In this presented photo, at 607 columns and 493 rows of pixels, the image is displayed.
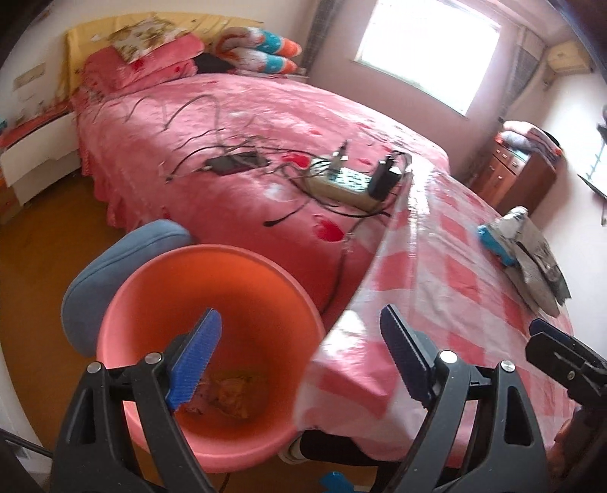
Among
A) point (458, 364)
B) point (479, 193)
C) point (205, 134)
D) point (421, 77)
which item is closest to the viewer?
point (458, 364)

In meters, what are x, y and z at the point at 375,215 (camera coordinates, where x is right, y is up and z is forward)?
(0.136, 0.058, 0.408)

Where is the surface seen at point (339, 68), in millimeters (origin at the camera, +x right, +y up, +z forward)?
(470, 2162, 2169)

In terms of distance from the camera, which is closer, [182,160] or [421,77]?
[182,160]

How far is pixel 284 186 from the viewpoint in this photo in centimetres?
41.6

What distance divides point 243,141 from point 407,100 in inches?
96.35

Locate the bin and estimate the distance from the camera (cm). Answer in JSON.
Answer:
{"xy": [151, 288], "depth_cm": 20.8}

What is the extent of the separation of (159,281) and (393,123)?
163.1cm

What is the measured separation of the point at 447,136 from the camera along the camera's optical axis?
2.003 meters

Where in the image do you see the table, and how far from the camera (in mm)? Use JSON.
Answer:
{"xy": [474, 303], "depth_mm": 194}

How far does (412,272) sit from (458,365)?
0.469ft

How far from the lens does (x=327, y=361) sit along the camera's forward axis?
0.129m

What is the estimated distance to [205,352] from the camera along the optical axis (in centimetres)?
9.0

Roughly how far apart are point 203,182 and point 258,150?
0.190 meters

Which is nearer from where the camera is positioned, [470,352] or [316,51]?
[470,352]

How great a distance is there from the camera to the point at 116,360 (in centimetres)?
13.8

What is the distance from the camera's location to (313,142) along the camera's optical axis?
62.8cm

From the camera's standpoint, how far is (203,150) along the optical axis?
440 millimetres

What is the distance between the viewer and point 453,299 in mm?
189
